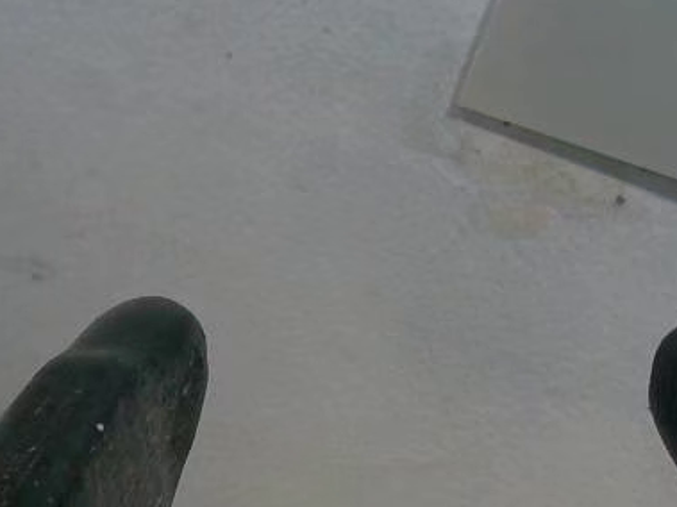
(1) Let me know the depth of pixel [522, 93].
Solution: Maybe 32.3 centimetres.
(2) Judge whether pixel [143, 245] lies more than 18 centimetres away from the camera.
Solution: Yes
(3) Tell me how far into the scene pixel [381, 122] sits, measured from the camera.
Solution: I'd say 34.1 centimetres.
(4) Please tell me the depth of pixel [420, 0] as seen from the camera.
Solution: Close to 31.9 centimetres.
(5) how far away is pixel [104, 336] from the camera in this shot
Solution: About 8.5 centimetres.
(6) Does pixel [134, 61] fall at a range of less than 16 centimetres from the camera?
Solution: No
